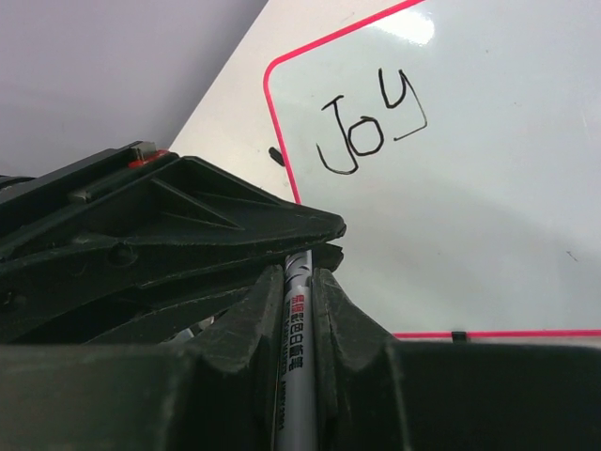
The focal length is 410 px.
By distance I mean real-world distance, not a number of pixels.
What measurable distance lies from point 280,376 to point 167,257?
6.5cm

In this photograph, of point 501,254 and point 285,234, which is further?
point 501,254

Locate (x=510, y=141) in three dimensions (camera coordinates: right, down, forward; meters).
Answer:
(0.166, -0.066, 0.318)

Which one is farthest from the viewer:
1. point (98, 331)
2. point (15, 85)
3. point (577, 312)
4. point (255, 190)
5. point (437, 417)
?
point (15, 85)

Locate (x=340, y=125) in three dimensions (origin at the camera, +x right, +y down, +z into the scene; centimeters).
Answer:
(3.8, -9.4, 38.3)

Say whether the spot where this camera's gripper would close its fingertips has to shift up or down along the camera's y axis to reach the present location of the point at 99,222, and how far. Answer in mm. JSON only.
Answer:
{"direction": "up", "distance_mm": 19}

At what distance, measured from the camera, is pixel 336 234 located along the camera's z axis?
16.0cm

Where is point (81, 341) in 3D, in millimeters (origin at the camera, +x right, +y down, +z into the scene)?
(-74, 39, 137)

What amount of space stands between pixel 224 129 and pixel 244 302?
623 millimetres

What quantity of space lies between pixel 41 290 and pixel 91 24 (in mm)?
641

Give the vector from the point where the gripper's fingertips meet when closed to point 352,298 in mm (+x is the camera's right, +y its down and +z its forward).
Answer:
(56, 59, 282)

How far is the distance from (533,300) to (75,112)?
2.326ft

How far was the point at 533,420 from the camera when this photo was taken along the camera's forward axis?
29mm

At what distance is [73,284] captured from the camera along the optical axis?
12.8 centimetres

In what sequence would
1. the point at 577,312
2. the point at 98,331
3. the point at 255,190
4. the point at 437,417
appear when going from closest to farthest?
the point at 437,417 → the point at 98,331 → the point at 255,190 → the point at 577,312

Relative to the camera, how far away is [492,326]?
36.6 centimetres

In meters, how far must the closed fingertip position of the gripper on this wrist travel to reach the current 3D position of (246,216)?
0.035

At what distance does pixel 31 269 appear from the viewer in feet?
0.393

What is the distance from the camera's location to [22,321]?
0.122m

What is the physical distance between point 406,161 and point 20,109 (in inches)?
23.65

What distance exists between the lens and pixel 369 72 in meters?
0.355

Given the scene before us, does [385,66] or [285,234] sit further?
[385,66]

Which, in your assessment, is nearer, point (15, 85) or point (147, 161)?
point (147, 161)

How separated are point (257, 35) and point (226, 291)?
0.654m

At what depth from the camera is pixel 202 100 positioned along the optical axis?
2.442 feet

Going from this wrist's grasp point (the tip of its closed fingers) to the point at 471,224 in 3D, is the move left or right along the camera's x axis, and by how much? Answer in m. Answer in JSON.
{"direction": "right", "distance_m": 0.150}

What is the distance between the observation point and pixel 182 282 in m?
0.150
